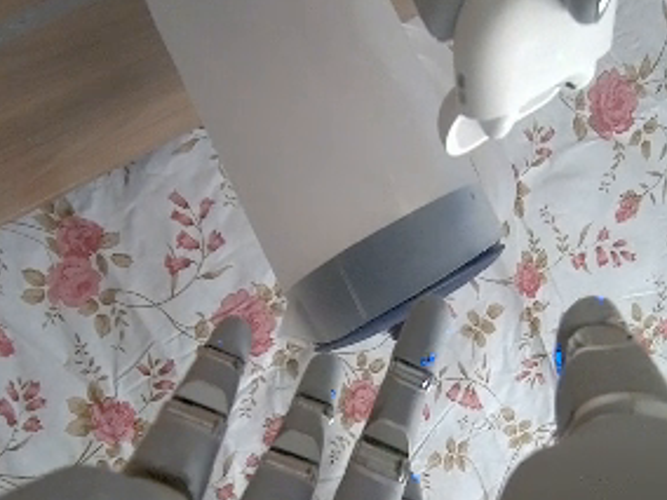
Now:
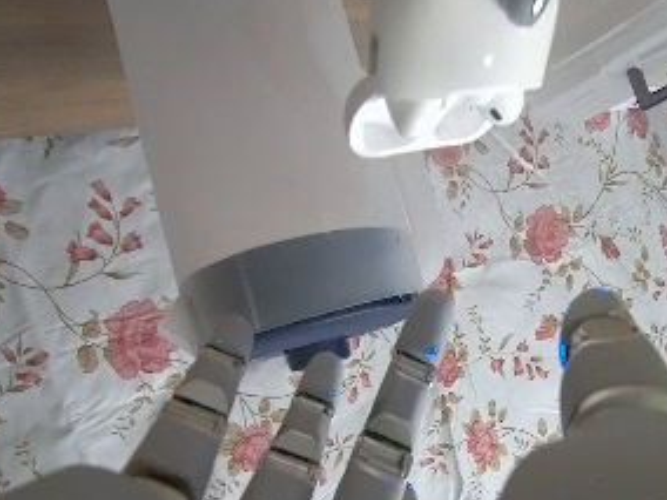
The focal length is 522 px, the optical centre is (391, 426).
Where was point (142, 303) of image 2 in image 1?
[237, 295]
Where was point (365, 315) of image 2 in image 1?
[454, 281]
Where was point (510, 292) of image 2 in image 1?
[581, 180]
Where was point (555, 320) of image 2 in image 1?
[635, 196]
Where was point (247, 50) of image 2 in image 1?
[303, 61]
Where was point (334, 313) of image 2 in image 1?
[428, 288]
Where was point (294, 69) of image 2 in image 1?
[348, 64]
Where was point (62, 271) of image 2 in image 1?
[166, 284]
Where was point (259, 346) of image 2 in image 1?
[368, 332]
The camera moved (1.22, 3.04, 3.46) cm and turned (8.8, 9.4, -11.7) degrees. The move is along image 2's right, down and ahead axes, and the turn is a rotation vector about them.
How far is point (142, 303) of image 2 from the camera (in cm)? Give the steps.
Match in image 1: (237, 295)
Lens distortion: small, but non-square pixels can throw off triangulation
Depth by eye ≈ 60.9 cm
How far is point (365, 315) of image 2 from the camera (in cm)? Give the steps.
Match in image 1: (454, 281)
Lens distortion: small, but non-square pixels can throw off triangulation
Depth by eye ≈ 30.4 cm
